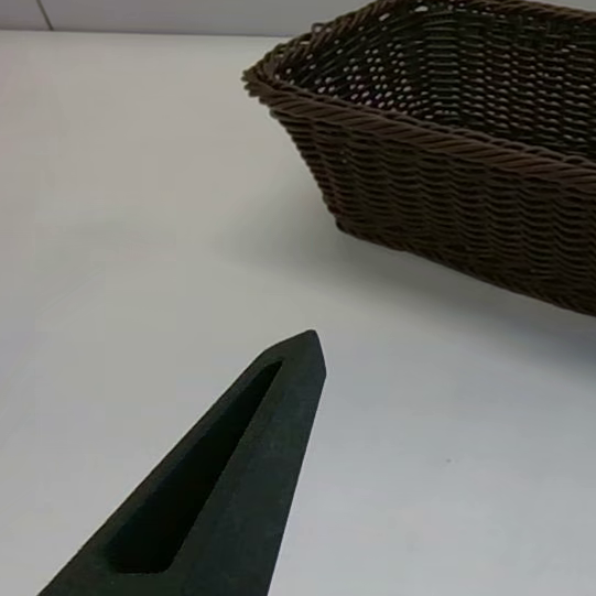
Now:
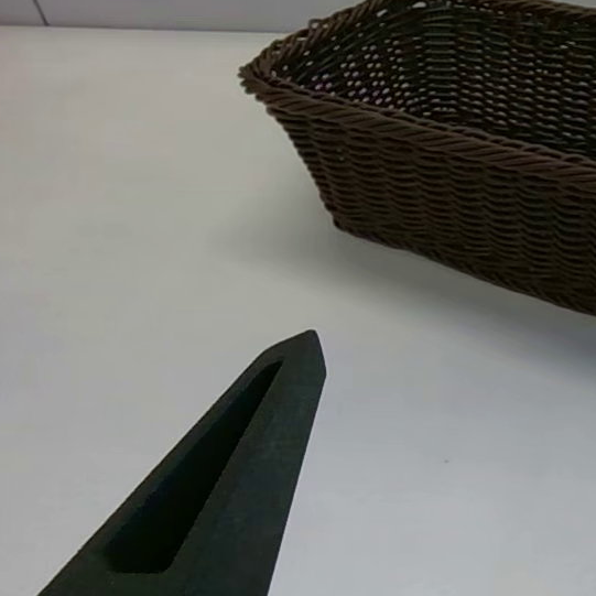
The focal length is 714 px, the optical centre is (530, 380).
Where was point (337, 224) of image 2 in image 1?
[340, 226]
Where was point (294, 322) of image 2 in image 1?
[295, 322]
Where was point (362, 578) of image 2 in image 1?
[364, 577]
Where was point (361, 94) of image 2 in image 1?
[364, 97]
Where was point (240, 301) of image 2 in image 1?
[243, 302]
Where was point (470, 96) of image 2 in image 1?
[472, 99]
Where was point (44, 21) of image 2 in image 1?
[49, 25]
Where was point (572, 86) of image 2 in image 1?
[573, 89]
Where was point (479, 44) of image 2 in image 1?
[481, 48]
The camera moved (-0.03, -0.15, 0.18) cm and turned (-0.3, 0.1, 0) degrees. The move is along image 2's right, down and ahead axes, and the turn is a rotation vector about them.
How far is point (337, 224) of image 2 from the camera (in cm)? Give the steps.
Match in image 1: (340, 226)
Lens distortion: small
With the camera's turn undone = (340, 226) rotated by (0.3, -0.1, 0) degrees = (338, 222)
Parallax in y = 222 − 224 = -2 px, too small to triangulate
Estimated depth ≈ 45.4 cm
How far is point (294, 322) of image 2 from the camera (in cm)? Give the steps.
Match in image 1: (295, 322)
Lens distortion: small
With the camera's turn undone = (295, 322) rotated by (0.3, -0.1, 0) degrees = (294, 318)
Parallax in y = 318 − 322 = -4 px, too small to triangulate
Estimated depth ≈ 39.0 cm
